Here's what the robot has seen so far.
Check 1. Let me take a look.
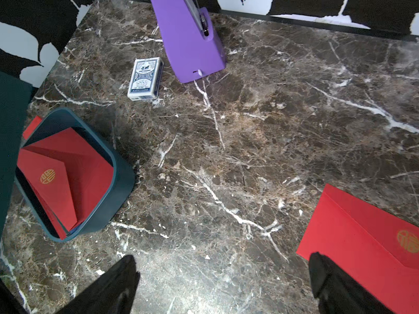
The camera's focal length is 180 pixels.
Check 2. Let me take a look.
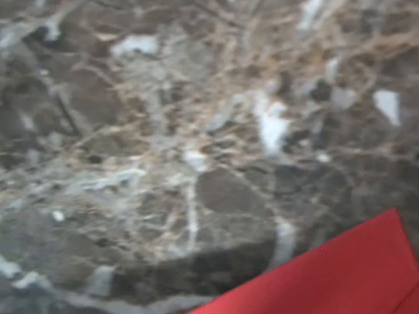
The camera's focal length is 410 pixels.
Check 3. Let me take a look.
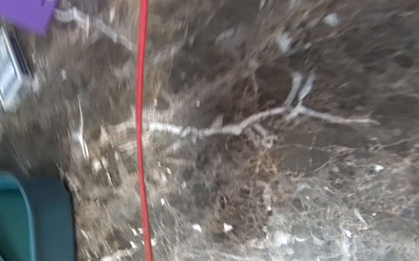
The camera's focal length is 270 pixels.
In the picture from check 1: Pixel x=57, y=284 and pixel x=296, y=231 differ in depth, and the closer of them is pixel x=296, y=231.
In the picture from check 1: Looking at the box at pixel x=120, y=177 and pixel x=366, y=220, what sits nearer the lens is pixel x=366, y=220.
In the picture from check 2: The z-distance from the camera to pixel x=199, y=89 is 4.7 inches.
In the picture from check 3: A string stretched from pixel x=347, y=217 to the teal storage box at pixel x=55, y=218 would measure 10.9 inches.
